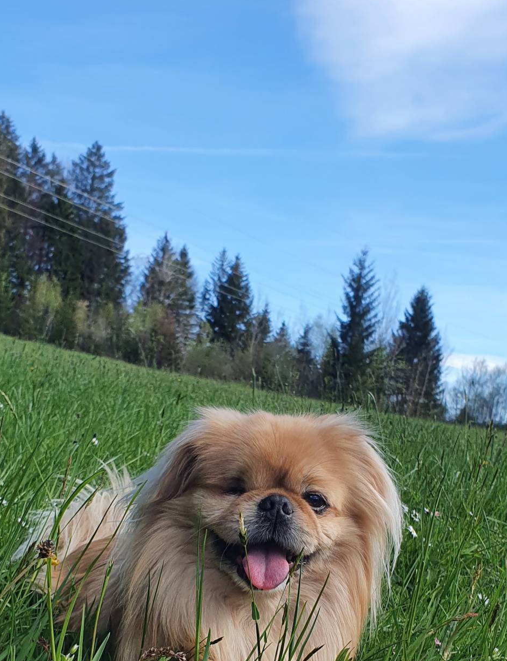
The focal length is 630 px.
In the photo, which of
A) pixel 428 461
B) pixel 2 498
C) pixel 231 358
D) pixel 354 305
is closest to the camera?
pixel 2 498

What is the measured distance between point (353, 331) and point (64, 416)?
43.1 metres

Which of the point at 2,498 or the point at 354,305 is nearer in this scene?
the point at 2,498

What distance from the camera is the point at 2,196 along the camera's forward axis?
52660mm

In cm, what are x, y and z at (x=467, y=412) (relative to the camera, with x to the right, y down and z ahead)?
(131, 51, 384)

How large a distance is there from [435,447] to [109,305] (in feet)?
156

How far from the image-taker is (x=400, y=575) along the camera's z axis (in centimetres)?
312

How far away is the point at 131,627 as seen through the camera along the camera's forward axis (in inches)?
77.2

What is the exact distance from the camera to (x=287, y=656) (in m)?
2.01

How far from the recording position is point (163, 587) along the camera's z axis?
1992mm

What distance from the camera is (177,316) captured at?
51.5 meters

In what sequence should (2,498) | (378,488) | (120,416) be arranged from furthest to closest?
(120,416) > (378,488) > (2,498)

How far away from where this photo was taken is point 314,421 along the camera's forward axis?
2.46m

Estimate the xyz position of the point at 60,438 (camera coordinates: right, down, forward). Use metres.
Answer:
(-1.11, 0.62, 3.62)

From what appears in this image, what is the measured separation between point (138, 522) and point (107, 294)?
5679cm

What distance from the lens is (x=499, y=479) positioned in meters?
4.01

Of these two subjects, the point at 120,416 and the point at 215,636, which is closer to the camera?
the point at 215,636

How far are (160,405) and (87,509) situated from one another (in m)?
3.45

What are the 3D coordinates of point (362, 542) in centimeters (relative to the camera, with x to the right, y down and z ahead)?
(39, 76, 224)

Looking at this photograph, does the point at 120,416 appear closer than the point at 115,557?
No

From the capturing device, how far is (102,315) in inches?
1939

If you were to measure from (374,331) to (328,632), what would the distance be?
156 ft

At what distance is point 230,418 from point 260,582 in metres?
0.62
